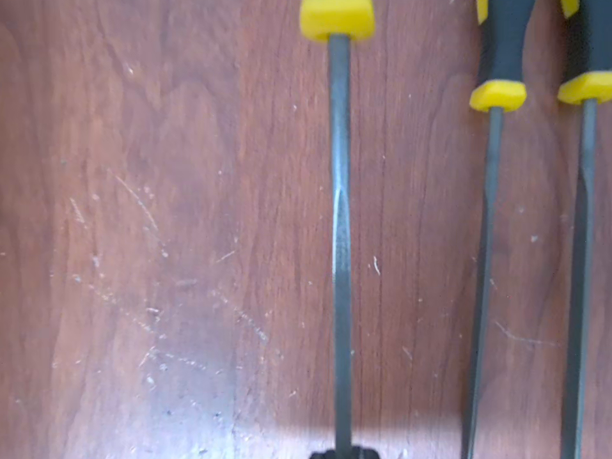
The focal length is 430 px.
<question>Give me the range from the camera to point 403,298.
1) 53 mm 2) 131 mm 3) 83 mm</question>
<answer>2) 131 mm</answer>
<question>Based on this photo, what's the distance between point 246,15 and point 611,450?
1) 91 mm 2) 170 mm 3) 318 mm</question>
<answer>2) 170 mm</answer>
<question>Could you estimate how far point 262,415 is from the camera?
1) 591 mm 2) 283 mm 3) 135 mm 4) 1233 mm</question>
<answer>3) 135 mm</answer>
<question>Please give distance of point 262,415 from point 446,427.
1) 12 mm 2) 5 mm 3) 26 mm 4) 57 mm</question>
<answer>4) 57 mm</answer>
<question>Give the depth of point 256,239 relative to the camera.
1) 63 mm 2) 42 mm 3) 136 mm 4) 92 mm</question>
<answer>3) 136 mm</answer>
